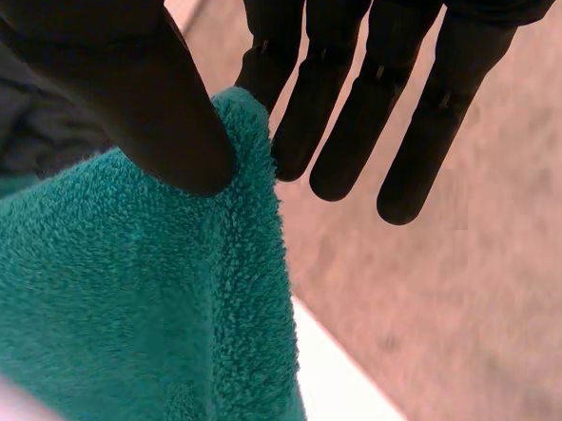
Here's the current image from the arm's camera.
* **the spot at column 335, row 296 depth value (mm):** 650
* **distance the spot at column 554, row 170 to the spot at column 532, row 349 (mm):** 241
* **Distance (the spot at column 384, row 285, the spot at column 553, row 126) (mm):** 325
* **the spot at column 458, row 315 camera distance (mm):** 545
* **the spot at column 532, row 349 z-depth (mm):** 496
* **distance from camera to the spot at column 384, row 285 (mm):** 606
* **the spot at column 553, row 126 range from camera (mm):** 497
